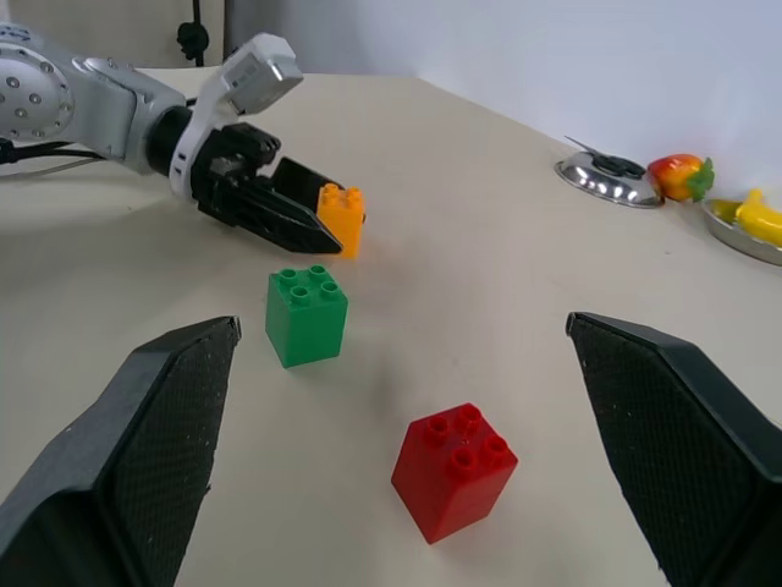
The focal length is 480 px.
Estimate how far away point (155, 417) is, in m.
0.066
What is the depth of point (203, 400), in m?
0.084
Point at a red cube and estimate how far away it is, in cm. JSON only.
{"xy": [455, 470], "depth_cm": 17.2}
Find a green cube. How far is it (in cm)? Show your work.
Location: (307, 316)
Opposite edges: (307, 268), (307, 362)
Span in the image = 362 - 268 = 94 px
Real span ~ 4.9 cm
Distance = focal length * real span / span in the image = 480 * 4.9 / 94 = 25.0 cm
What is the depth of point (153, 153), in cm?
30.8
